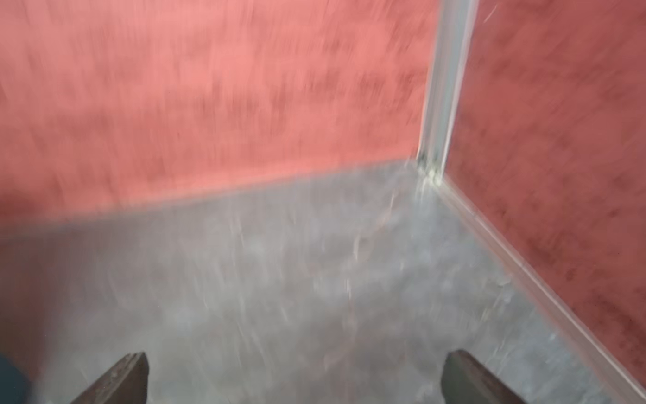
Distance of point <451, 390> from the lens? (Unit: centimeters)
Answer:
Roughly 9.8 centimeters
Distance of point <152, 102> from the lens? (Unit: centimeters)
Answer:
Roughly 42.7 centimeters
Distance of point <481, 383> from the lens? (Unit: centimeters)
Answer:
Roughly 8.3 centimeters
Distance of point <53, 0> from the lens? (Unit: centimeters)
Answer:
Roughly 33.5 centimeters
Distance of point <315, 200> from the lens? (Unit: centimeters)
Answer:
Roughly 47.0 centimeters
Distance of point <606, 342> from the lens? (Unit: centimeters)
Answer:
Roughly 33.9 centimeters
